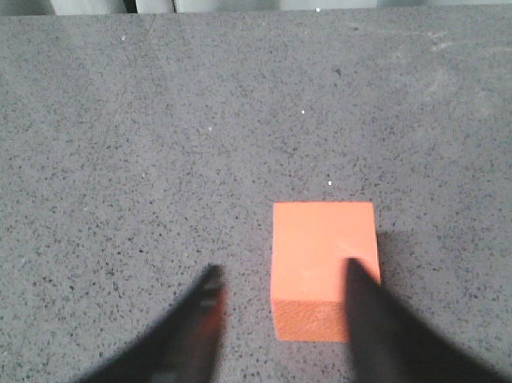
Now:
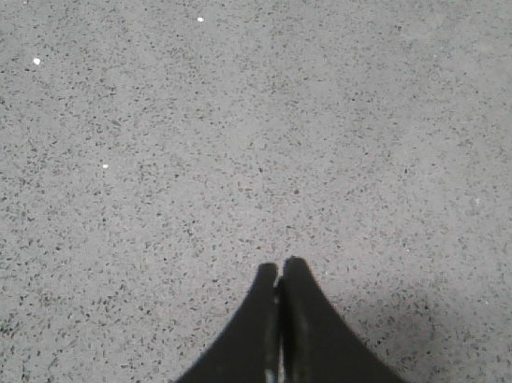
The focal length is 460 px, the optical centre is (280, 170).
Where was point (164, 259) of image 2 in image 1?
out of view
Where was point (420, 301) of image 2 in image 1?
out of view
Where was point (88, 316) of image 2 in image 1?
out of view
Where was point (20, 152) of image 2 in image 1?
hidden
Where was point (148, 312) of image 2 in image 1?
out of view
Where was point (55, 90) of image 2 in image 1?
[164, 274]
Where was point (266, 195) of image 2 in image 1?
out of view
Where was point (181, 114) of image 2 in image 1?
hidden
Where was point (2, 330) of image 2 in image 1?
out of view
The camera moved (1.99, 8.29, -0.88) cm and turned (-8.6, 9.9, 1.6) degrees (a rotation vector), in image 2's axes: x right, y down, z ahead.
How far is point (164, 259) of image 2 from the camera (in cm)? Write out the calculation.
Match in image 1: out of view, so can't triangulate
Estimated depth ~ 25.9 cm
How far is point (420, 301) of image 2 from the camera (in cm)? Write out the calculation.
Match in image 1: out of view, so can't triangulate
Estimated depth ~ 25.7 cm
